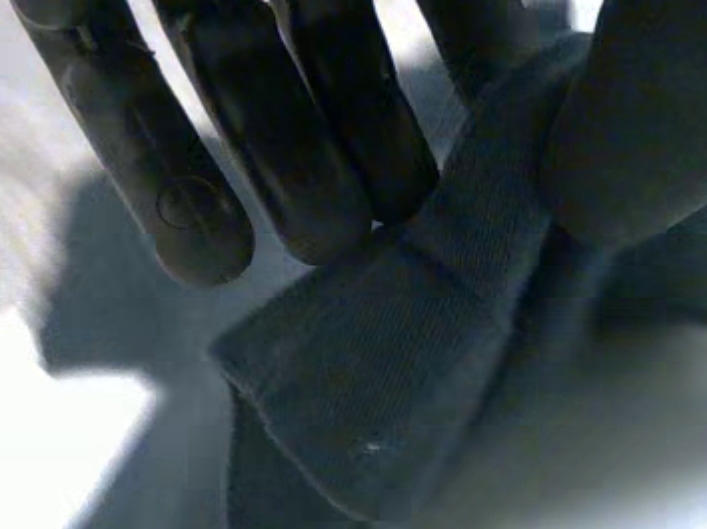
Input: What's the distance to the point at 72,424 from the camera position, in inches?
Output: Roughly 15.3 in.
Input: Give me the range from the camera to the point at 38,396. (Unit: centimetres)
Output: That's 44.5 cm.
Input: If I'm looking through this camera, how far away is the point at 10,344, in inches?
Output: 22.7 in, roughly.
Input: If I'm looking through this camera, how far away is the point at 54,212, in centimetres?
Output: 69.6 cm.
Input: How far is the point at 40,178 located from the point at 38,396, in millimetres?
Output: Somewhere around 297 mm.
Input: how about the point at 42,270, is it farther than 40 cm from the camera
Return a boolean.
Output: True
